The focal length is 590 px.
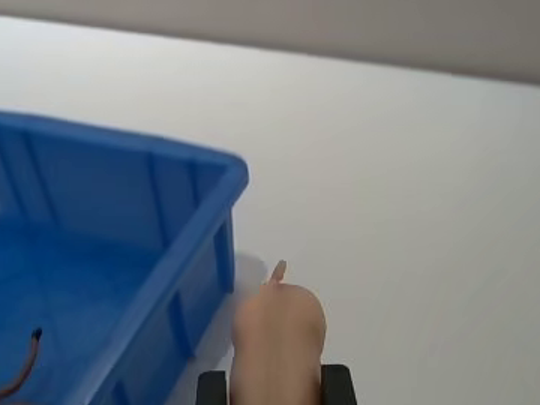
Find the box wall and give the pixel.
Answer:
(209, 258)

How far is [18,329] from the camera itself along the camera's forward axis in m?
0.291

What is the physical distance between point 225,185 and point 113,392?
10.9 centimetres

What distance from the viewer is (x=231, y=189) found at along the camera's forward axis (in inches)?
10.73

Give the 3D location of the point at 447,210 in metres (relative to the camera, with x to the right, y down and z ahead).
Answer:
(0.109, 0.006, 0.367)

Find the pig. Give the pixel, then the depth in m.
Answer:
(278,329), 0.173 m

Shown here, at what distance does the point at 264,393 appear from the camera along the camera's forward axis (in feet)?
0.525

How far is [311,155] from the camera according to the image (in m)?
0.416

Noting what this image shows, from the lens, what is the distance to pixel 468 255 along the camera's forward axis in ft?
1.101

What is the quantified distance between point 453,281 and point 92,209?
204mm

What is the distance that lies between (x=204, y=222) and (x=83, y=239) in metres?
0.122

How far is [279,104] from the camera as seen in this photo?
1.541ft

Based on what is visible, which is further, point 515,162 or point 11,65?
point 11,65

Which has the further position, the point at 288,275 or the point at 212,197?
the point at 288,275

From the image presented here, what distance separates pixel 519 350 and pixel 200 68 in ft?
1.153

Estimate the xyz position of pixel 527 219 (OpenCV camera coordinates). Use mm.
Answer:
(156, 11, 360)

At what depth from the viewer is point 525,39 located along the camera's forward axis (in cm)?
47.7

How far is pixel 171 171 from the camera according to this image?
296 millimetres

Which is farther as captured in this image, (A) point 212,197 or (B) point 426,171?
(B) point 426,171
